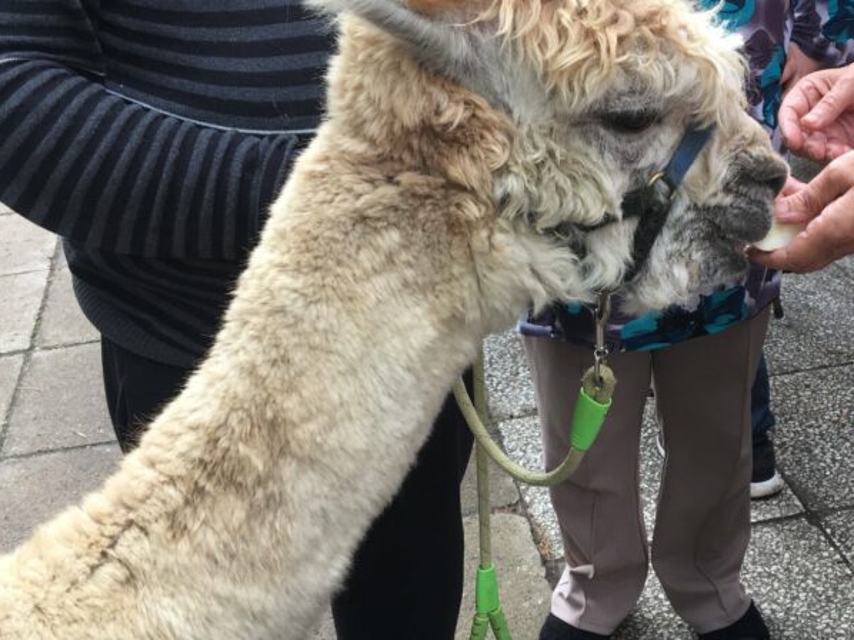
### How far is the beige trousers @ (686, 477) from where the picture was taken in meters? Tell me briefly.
It's 1.89 m away.

